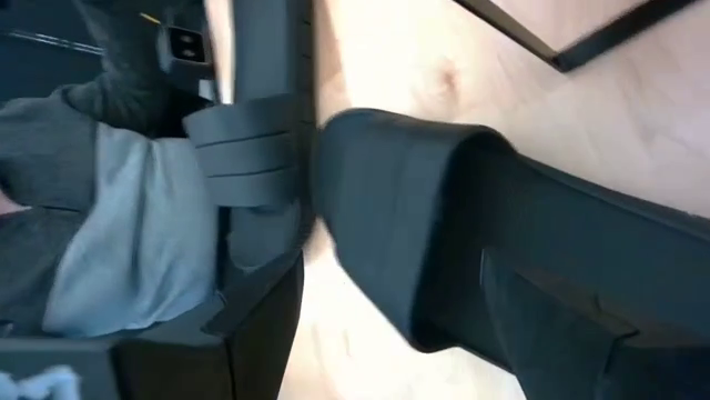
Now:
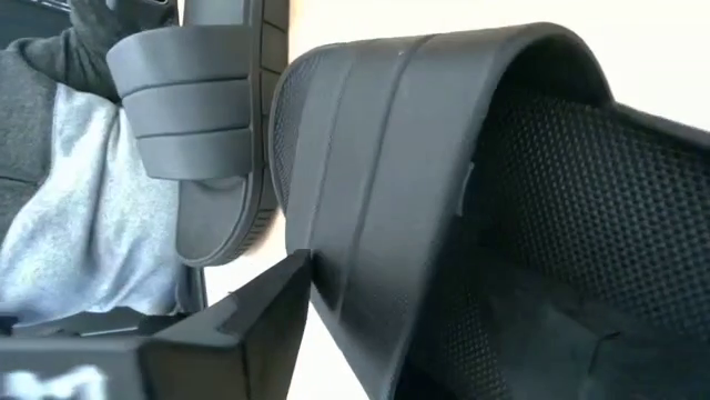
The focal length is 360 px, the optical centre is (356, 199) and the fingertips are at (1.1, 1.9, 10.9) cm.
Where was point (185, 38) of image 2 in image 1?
[251, 109]
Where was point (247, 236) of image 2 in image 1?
[296, 245]
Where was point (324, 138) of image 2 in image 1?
[361, 178]
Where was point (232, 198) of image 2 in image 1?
[282, 218]
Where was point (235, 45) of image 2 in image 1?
[285, 109]
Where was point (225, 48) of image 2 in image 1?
[278, 112]
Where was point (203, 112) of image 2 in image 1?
[261, 158]
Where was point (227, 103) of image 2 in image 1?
[278, 151]
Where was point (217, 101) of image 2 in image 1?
[271, 150]
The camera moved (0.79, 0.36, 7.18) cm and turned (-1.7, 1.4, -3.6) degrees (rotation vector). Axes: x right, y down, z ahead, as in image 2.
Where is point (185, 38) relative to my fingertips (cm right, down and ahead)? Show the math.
Match in image 1: (251, 109)
Lens distortion: small
With the camera's turn undone = (251, 109) rotated by (1.7, -1.4, 3.6) degrees = (247, 90)
Parallax in x = 247 - 185 = 62 px
Pixels from centre = 247 - 356 = -109 px
Depth = (focal length × move right - pixels from centre × move ahead) / parallax = (360 × 0.79 - (-109) × 7.18) / 62 = (284.4 - (-782.62)) / 62 = 1067.02 / 62 = 17.2 cm
Right of the camera = (x - centre x) × depth / focal length = (185 - 356) × 17.2 / 360 = -8.2 cm
Down from the camera = (y - centre y) × depth / focal length = (38 - 199) × 17.2 / 360 = -7.7 cm
From the fingertips = (right, down, depth) - fingertips = (-8.2, -7.7, 17.2) - (1.1, 1.9, 10.9) = (-9.3, -9.6, 6.3) cm
Would closing now pinch that exact spot? no
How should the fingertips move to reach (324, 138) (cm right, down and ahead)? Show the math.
Match in image 1: (361, 178)
Lens distortion: small
With the camera's turn undone = (361, 178) rotated by (1.7, -1.4, 3.6) degrees = (354, 167)
Parallax in x = 354 - 324 = 30 px
Pixels from centre = 354 - 356 = -2 px
Depth = (focal length × move right - pixels from centre × move ahead) / parallax = (360 × 0.79 - (-2) × 7.18) / 30 = (284.4 - (-14.36)) / 30 = 298.76 / 30 = 10.0 cm
Right of the camera = (x - centre x) × depth / focal length = (324 - 356) × 10.0 / 360 = -0.9 cm
Down from the camera = (y - centre y) × depth / focal length = (138 - 199) × 10.0 / 360 = -1.7 cm
From the fingertips = (right, down, depth) - fingertips = (-0.9, -1.7, 10.0) - (1.1, 1.9, 10.9) = (-2.0, -3.6, -0.9) cm
Would closing now pinch that exact spot? no
